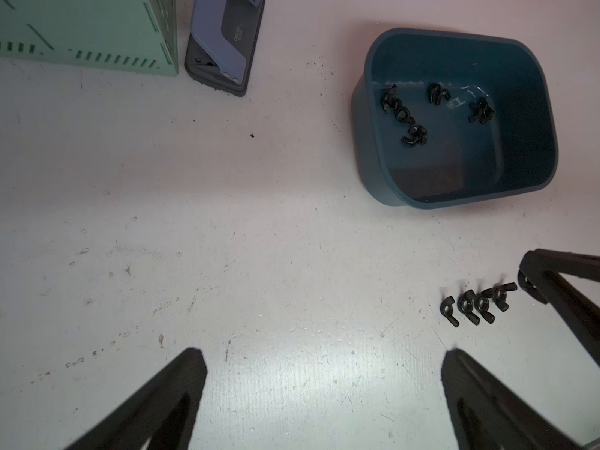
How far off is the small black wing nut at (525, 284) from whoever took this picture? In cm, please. 21.2
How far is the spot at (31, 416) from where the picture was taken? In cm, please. 21.0
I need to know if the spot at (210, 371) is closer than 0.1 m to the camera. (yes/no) no
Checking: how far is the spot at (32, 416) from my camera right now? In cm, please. 21.0
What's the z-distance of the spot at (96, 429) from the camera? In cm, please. 6.6
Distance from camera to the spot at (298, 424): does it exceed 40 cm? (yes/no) no
